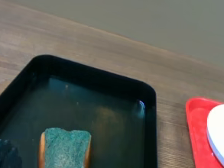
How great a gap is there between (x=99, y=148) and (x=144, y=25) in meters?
0.363

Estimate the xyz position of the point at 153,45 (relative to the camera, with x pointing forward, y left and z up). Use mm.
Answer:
(608, -103, 96)

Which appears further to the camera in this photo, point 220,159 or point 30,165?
point 220,159

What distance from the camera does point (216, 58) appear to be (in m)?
0.611

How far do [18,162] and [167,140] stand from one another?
28.0cm

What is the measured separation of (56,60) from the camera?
15.10 inches

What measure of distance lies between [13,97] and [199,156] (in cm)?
25.8

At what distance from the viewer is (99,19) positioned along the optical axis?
0.592 metres

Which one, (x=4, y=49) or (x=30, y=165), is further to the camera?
(x=4, y=49)

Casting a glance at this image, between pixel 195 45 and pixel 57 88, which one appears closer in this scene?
pixel 57 88

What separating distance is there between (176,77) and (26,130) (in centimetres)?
31.2

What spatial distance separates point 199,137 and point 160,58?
23.8cm

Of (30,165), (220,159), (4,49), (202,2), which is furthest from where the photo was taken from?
(202,2)

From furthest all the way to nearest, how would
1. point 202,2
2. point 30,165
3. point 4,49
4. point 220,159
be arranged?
point 202,2
point 4,49
point 220,159
point 30,165

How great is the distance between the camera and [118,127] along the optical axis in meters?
0.349

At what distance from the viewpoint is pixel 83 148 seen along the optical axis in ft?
0.888

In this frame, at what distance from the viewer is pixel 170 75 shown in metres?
0.509

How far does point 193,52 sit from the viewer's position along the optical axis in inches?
23.97

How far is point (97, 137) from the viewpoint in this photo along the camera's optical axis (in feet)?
1.069

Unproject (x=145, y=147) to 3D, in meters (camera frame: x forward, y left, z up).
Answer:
(0.327, -0.044, -0.083)

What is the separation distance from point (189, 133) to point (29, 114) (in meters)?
0.227

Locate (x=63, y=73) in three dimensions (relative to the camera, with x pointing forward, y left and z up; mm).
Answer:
(393, 72, 16)

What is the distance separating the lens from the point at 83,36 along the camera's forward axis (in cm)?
55.3
